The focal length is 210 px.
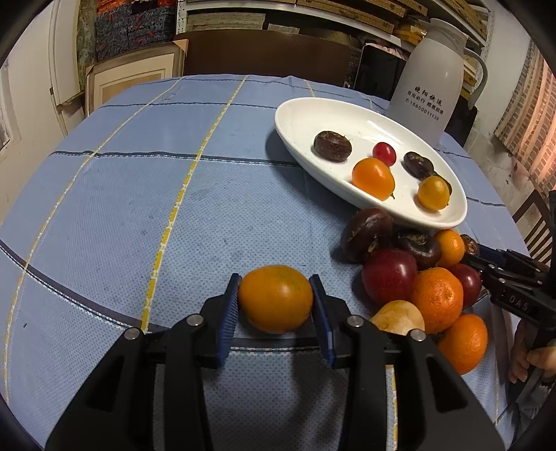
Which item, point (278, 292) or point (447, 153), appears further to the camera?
point (447, 153)

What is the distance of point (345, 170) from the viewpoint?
0.683ft

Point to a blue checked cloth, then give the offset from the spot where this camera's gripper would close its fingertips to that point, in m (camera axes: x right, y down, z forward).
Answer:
[138,180], offset (-0.130, -0.081, 0.041)

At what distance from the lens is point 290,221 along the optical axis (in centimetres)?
16.5

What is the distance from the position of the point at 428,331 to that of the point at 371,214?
0.09 m

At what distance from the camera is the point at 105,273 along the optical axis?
0.11 meters

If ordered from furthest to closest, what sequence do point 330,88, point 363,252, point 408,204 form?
point 330,88 > point 408,204 > point 363,252

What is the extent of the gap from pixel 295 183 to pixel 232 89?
1.006 feet

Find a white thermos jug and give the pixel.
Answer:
(434, 76)

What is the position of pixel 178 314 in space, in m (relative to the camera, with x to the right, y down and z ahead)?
(-0.057, 0.051, 0.111)

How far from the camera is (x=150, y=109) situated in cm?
27.8

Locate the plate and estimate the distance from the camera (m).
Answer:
[299, 118], 0.246 m

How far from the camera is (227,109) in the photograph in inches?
11.27

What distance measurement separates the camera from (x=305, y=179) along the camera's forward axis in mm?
200

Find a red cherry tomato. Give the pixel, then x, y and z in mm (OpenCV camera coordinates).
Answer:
[384,153], at (126, -86, 213)

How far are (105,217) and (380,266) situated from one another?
21.4 centimetres

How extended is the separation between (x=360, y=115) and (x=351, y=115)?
0.058 ft

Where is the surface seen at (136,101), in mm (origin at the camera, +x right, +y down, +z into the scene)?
(-275, -252, 301)

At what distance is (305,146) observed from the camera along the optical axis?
8.81 inches

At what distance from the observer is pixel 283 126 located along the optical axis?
0.20 metres

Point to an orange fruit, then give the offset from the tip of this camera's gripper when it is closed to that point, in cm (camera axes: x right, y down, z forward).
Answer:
(276, 298), offset (0.1, -0.3, -3.6)

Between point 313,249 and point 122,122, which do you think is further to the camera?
point 122,122
